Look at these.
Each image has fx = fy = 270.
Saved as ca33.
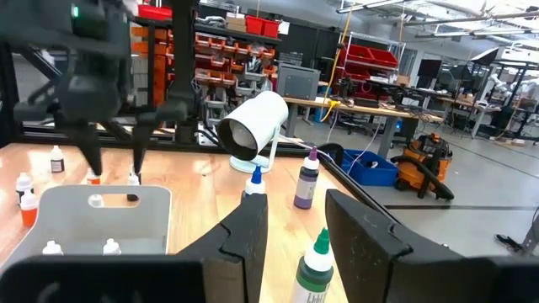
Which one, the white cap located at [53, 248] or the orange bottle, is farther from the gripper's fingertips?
orange bottle
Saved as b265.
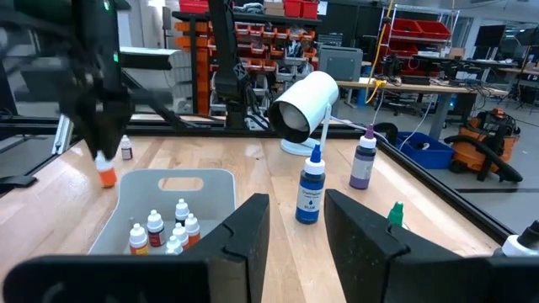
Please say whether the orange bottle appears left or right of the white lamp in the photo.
left
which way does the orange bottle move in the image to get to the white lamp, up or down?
up
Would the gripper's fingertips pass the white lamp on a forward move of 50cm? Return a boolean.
true
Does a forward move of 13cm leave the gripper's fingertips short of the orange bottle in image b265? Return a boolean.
true
